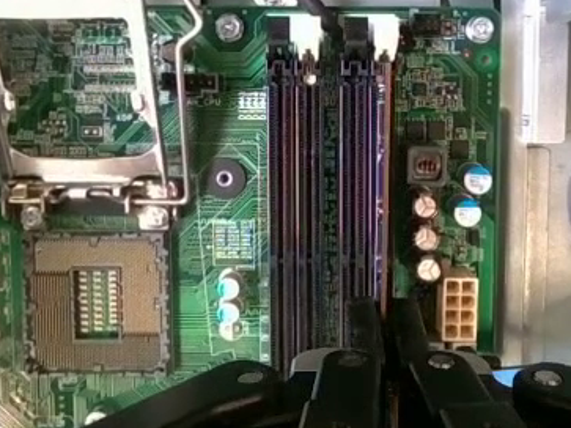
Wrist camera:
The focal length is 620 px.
The processor socket has a width of 41 millimeters.
From where the picture was taken, the white power connector is about 174 millimeters away.
